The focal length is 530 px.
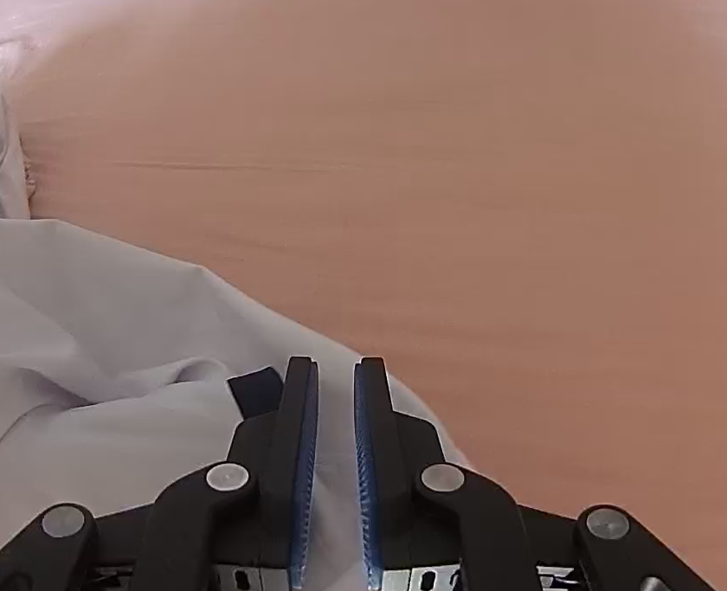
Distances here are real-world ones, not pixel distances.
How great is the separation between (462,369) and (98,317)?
0.531ft

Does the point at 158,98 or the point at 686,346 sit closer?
the point at 686,346

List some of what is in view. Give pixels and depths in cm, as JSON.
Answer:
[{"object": "pink bed", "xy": [515, 170], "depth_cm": 31.2}]

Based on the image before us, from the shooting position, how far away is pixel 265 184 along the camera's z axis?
1.082 ft

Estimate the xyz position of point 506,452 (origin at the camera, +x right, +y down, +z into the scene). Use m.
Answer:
(0.063, 0.071, 0.224)

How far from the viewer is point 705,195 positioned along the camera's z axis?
28.1cm

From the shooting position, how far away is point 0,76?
0.50 m

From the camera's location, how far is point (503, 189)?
0.30 m

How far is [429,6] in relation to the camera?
1.420ft

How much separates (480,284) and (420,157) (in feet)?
0.33

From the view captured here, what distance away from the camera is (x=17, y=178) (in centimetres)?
32.7

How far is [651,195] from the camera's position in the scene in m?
0.29

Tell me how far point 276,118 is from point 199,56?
0.14m

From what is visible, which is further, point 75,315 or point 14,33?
point 14,33

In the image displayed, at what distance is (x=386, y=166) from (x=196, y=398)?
0.21 m

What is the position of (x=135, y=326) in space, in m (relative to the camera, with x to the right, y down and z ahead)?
(-0.083, 0.013, 0.184)

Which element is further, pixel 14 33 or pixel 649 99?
pixel 14 33

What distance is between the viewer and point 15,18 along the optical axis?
1.979 ft
